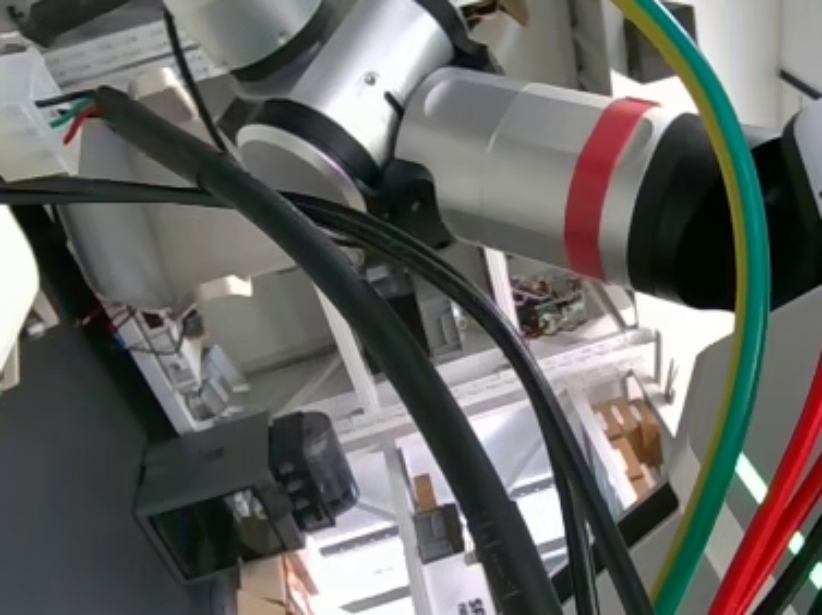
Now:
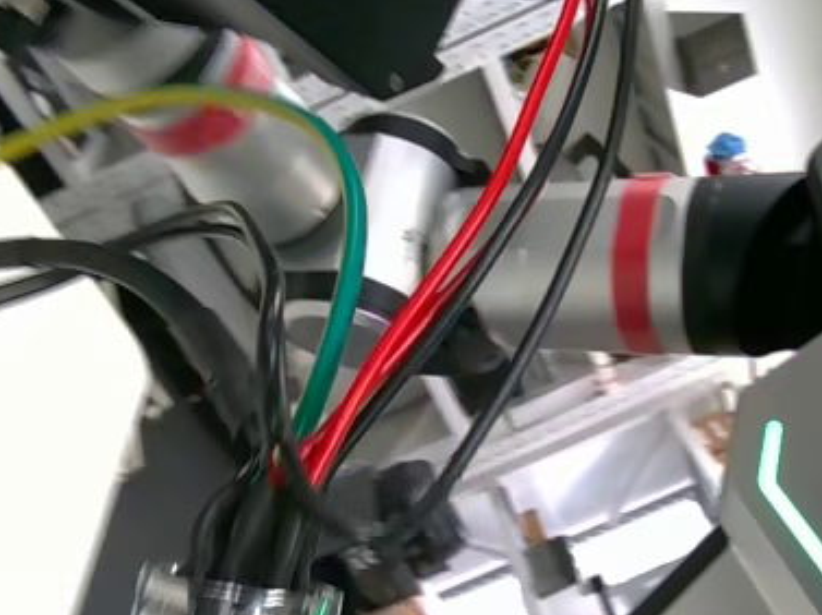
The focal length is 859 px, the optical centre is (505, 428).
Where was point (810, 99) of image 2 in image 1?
[745, 104]
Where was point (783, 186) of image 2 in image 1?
[756, 150]
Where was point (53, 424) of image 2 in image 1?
out of view
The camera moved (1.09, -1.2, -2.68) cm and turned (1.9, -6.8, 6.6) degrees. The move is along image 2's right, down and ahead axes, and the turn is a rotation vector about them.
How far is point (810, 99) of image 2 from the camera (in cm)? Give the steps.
Match in image 1: (745, 104)
Lens distortion: small
With the camera's turn undone = (745, 104) rotated by (-1.9, 6.8, -6.6) degrees = (816, 92)
Shift in y = 92 − 99 = -7 px, too small to triangulate
Depth ≈ 300.1 cm
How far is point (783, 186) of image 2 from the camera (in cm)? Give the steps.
Match in image 1: (756, 150)
Lens distortion: small
With the camera's turn undone = (756, 150) rotated by (-1.9, 6.8, -6.6) degrees = (834, 137)
Shift in x = 834 − 783 = 51 px
Pixels from centre = 834 − 505 = 329 px
Depth = (focal length × move right − pixels from centre × move ahead) ÷ shift = (859 × 1.09 − 329 × (-2.68)) ÷ 51 = (936.31 − (-881.72)) ÷ 51 = 1818.03 ÷ 51 = 35.6 cm
